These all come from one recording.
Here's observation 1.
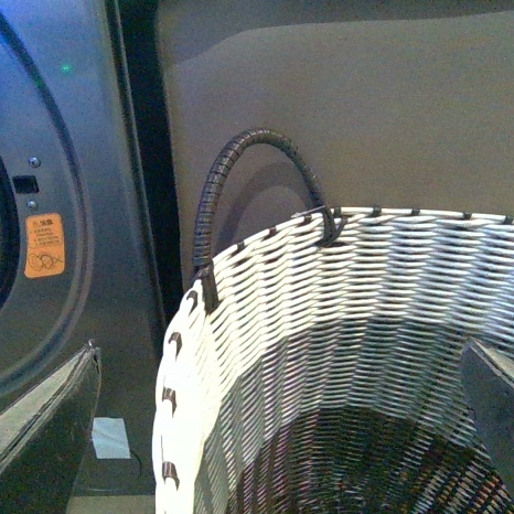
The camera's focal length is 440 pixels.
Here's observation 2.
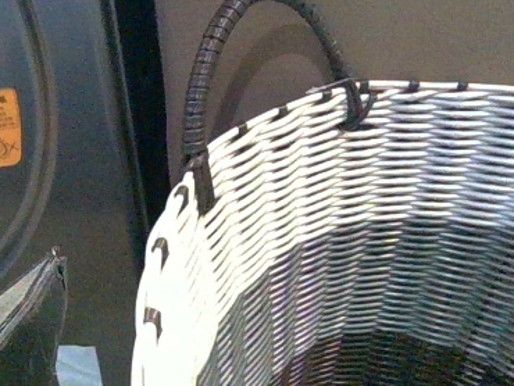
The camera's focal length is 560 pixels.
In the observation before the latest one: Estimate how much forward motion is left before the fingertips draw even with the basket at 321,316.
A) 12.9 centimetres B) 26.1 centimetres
B
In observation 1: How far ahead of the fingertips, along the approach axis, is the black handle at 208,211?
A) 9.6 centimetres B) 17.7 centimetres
B
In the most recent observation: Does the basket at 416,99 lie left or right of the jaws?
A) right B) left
A
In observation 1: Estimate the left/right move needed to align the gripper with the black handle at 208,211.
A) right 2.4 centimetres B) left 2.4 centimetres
B
